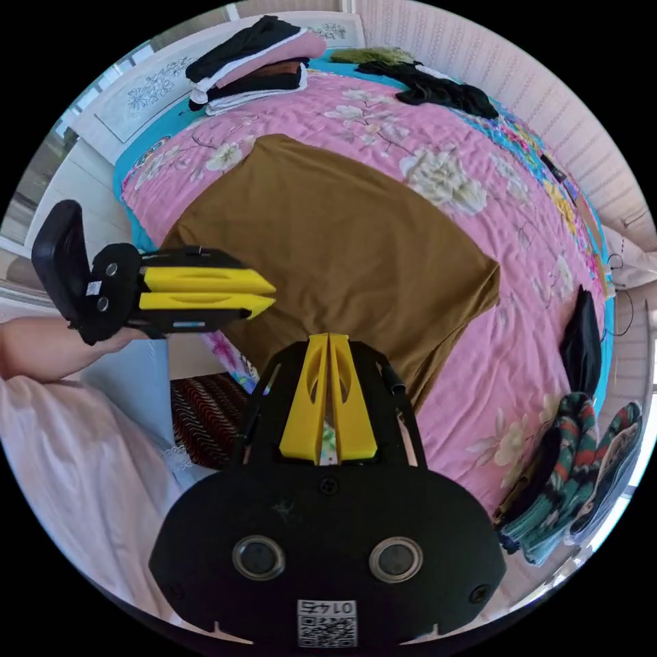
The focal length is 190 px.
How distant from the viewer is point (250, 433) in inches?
2.52

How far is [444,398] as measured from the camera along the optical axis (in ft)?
0.630

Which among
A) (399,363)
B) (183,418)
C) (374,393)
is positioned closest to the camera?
(374,393)

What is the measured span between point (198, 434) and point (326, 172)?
0.495 metres

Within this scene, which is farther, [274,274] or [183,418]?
[183,418]

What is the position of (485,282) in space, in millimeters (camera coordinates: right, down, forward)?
(171, -60, 166)

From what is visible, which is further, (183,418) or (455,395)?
(183,418)

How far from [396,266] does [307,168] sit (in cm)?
18.1

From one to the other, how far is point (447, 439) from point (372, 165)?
393mm

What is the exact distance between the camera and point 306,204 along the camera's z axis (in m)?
0.195

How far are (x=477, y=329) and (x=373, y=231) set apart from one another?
0.169 metres

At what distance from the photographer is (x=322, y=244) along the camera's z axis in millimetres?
192

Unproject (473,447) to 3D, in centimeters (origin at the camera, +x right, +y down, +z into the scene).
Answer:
(19.0, 14.6, 18.6)

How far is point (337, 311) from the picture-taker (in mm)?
191

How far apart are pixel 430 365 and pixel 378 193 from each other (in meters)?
0.204

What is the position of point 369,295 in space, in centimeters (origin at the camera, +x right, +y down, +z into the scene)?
(3.9, -4.1, 18.8)

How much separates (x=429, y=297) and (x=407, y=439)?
15.9 cm

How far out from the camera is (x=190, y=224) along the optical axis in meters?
0.196

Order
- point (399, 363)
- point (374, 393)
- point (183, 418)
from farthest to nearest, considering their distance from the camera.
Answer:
point (183, 418) > point (399, 363) > point (374, 393)

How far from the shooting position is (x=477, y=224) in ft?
0.672

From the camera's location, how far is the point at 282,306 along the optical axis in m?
0.195

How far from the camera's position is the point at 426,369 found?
0.174 metres

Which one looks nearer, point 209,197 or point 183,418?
point 209,197
